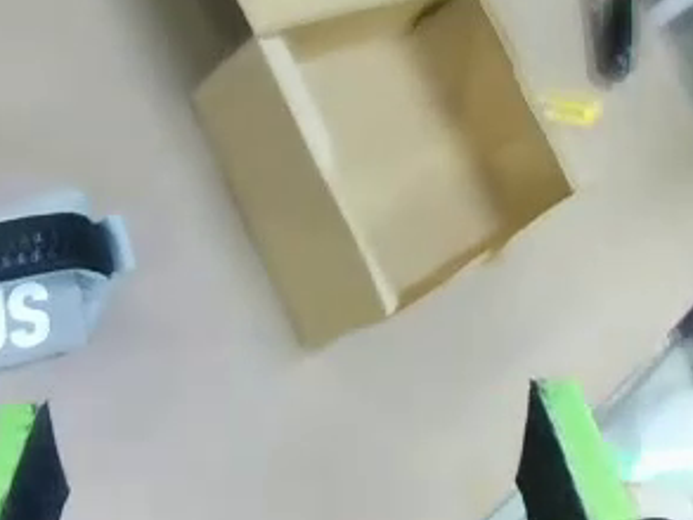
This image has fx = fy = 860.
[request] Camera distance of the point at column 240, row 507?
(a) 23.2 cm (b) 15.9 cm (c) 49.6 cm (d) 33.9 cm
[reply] (c) 49.6 cm
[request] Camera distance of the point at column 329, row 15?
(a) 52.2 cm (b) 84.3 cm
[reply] (a) 52.2 cm
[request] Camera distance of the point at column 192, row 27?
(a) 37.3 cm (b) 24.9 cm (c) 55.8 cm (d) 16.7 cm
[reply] (c) 55.8 cm
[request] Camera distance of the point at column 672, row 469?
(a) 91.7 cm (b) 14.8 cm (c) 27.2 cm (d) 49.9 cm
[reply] (a) 91.7 cm
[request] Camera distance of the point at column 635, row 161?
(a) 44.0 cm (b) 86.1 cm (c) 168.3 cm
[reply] (b) 86.1 cm
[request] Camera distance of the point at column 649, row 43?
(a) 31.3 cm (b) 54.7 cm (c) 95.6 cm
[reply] (c) 95.6 cm
